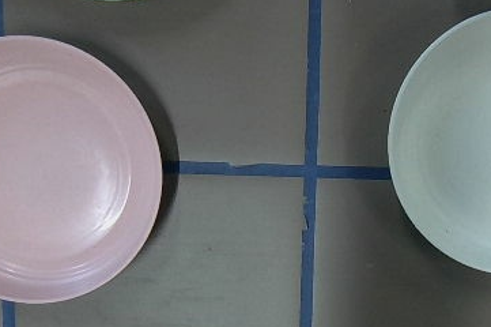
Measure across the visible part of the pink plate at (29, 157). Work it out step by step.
Real size ≈ 20.0 cm
Opposite edges: (29, 37), (29, 301)
Apparent size = 301 - 37 = 264 px
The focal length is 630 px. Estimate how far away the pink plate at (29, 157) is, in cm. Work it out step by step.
Depth = focal length * real size / apparent size = 630 * 20.0 / 264 = 47.7 cm
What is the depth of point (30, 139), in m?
0.49
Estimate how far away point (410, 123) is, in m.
0.48
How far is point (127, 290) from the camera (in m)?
0.51
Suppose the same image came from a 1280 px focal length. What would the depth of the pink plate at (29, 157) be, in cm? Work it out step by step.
Depth = focal length * real size / apparent size = 1280 * 20.0 / 264 = 97.0 cm
